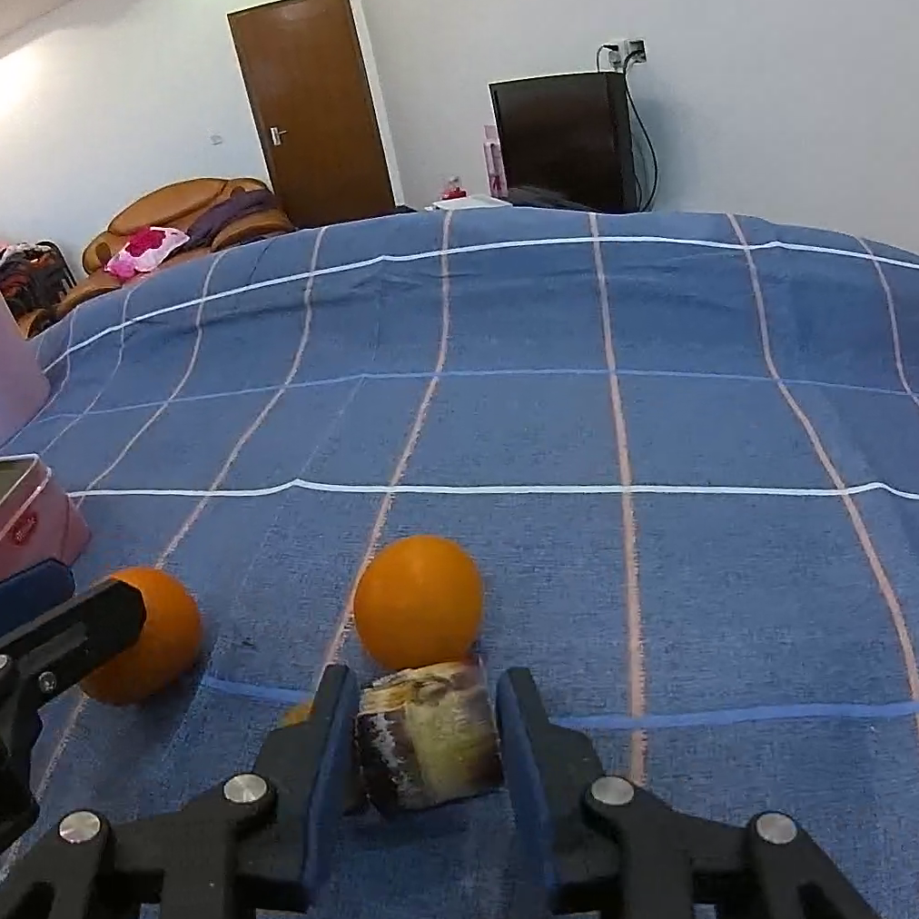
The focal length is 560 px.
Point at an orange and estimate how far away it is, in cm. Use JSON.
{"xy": [418, 596], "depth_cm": 14.1}
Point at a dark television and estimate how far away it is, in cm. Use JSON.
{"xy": [564, 128], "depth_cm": 127.7}
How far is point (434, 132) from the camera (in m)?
2.61
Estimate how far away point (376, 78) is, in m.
3.05
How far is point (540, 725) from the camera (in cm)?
9.5
